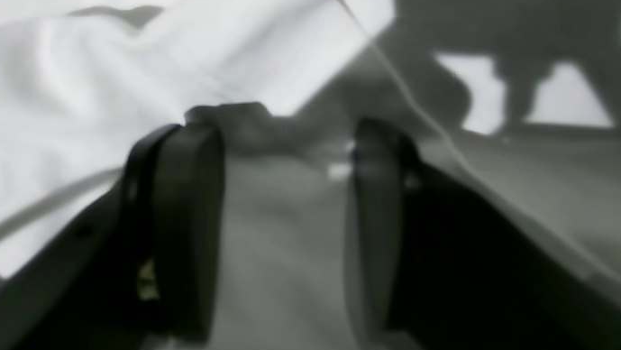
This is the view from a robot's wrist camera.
What is the distance between the camera and point (14, 290)? Report lengths in inches. Round it.
Answer:
About 3 inches
How much is the distance from point (28, 310) to point (556, 292)? Report lengths in inches. Round it.
Answer:
About 3 inches
the depth at point (549, 274)? Report lengths in inches. Round it.
Answer:
About 3 inches
how far is point (14, 290) from point (549, 274) in real life
Report lengths in inches. Round it.
Answer:
About 3 inches
